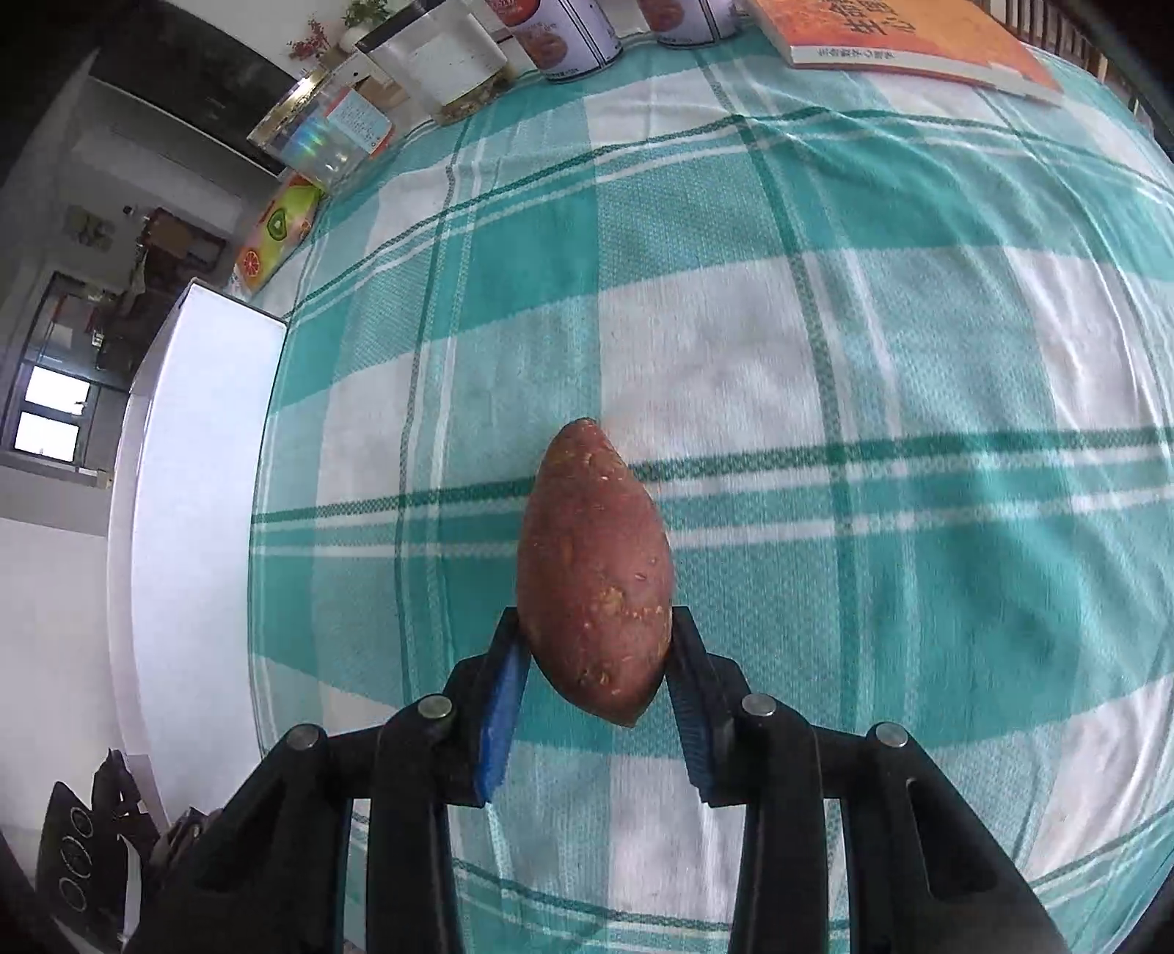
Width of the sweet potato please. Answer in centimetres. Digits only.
3.9
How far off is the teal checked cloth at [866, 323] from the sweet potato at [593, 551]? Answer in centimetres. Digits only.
11.8
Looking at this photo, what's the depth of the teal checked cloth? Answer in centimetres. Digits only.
12.4
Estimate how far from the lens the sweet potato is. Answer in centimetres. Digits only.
10.6
